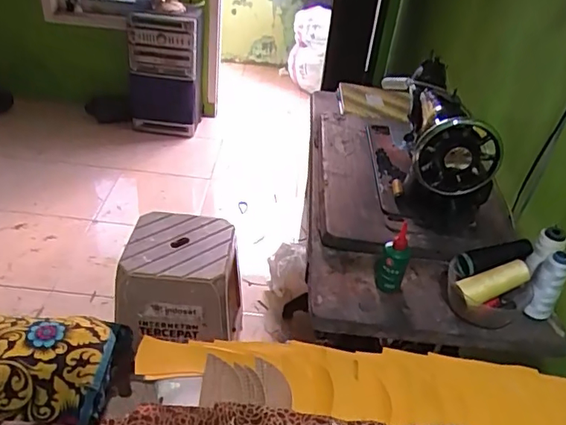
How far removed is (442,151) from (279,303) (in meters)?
1.074

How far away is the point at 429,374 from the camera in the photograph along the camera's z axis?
67.2cm

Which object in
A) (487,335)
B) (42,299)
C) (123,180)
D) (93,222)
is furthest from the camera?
(123,180)

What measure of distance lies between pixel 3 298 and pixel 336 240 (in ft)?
4.584

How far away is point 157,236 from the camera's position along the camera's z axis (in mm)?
1458

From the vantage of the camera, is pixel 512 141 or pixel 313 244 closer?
pixel 313 244

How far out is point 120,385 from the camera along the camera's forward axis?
4.396ft

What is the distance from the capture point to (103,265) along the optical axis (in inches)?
76.95

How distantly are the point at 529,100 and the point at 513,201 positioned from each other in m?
0.217

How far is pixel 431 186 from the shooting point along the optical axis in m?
0.909

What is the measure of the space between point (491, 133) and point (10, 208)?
79.59 inches

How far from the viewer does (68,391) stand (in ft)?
3.550

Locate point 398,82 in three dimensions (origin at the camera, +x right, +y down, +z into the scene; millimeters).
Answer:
(251, -281, 1130)

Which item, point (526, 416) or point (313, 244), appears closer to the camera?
point (526, 416)

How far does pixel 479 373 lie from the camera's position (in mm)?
682

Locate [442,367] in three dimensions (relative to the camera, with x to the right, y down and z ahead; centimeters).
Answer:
(20.8, 20.1, 68.0)

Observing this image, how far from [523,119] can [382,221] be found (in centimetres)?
37.8

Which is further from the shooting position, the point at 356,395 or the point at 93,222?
the point at 93,222

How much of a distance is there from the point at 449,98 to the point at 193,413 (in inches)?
26.55

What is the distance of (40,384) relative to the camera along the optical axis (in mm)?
1074

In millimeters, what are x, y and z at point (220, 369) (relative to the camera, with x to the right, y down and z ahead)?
(-79, 198, 658)

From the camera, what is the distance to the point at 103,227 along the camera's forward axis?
2157 millimetres

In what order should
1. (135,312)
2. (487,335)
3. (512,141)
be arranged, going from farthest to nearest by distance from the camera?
1. (135,312)
2. (512,141)
3. (487,335)
